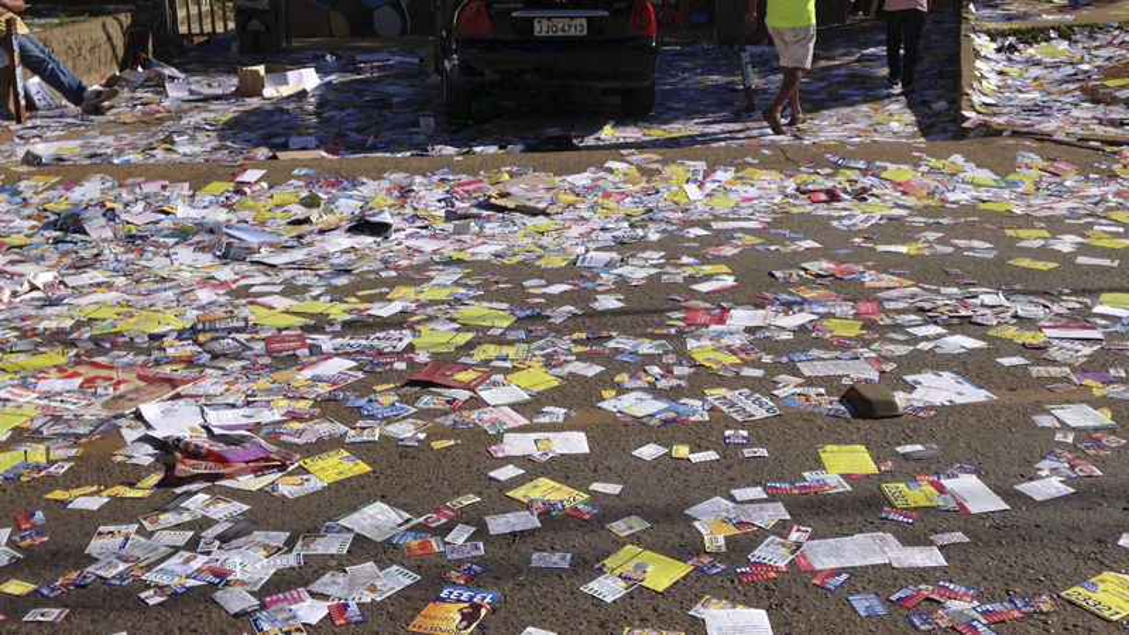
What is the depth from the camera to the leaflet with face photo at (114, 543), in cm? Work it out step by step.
Edges: (86, 546), (136, 530)
True span across the view ≈ 16.4 cm
Span in the image = √((136 - 86)² + (546 - 530)²) = 52 px
Focal length ≈ 1190 px
Depth = focal length · true span / span in the image = 1190 · 16.4 / 52 = 375.3 cm
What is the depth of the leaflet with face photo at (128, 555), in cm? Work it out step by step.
Edges: (89, 573), (158, 543)
True span across the view ≈ 22.5 cm
Span in the image = √((158 - 89)² + (573 - 543)²) = 75 px
Depth = focal length · true span / span in the image = 1190 · 22.5 / 75 = 357.0 cm
